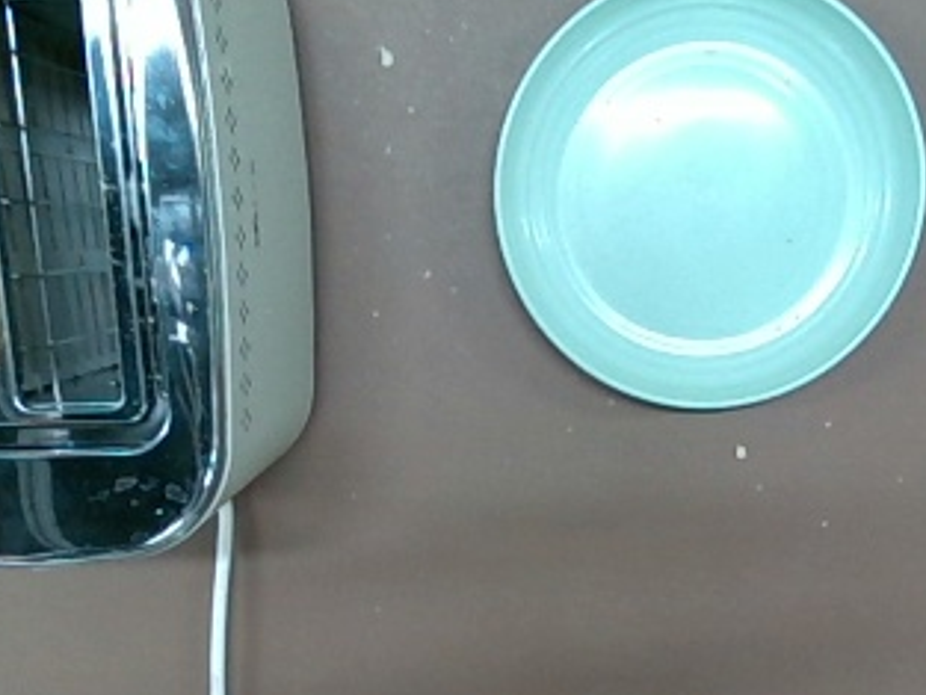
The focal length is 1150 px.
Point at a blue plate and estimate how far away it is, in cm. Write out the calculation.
Location: (708, 164)
Opposite edges: (495, 184), (924, 184)
Span in pixels = 924 − 495 = 429 px
Physical span ≈ 19.8 cm
Depth = focal length × physical span / span in pixels = 1150 × 19.8 / 429 = 53.1 cm
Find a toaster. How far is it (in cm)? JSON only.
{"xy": [105, 28], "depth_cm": 35.7}
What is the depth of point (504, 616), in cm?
59.5
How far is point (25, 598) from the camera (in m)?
0.588
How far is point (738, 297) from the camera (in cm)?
55.0
